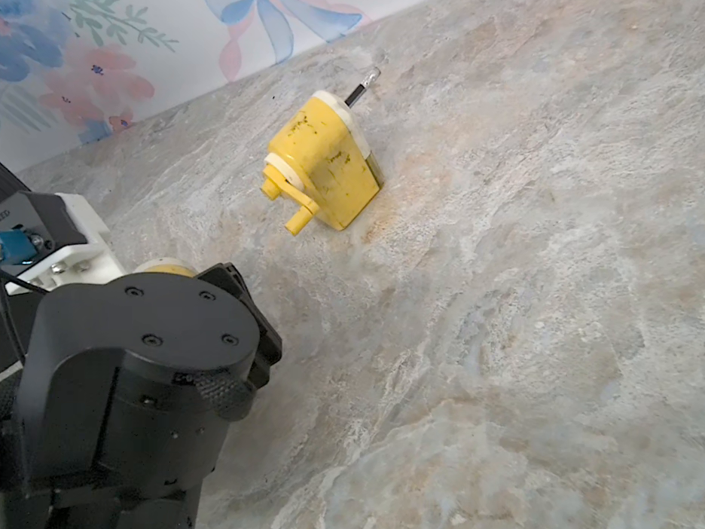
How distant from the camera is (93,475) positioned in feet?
0.615

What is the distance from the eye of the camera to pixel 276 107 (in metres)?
0.583

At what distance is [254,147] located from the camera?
0.558 m

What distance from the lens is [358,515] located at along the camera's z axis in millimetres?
298

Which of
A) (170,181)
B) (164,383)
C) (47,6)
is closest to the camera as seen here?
(164,383)

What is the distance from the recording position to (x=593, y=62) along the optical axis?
42.1 centimetres

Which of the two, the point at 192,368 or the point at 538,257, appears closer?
the point at 192,368

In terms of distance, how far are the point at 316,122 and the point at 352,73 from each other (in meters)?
0.198

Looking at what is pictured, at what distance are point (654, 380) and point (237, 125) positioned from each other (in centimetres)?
48.6

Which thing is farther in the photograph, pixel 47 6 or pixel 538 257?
pixel 47 6

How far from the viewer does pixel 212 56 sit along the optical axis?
67.0cm

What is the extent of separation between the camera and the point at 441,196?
411 millimetres

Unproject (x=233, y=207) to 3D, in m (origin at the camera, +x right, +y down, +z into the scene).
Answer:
(-0.112, -0.049, 0.517)

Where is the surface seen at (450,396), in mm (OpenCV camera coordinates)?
(64, 79, 313)

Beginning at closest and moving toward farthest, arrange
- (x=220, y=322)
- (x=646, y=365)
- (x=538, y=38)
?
(x=220, y=322)
(x=646, y=365)
(x=538, y=38)

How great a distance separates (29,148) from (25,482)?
0.708 meters

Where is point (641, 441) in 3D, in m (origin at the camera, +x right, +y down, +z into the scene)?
(0.157, 0.090, 0.251)

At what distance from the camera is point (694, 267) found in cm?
28.9

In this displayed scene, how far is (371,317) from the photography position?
373 millimetres

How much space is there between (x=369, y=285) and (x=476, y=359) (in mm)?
107

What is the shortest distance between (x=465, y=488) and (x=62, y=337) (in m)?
0.213

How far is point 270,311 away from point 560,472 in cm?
24.9
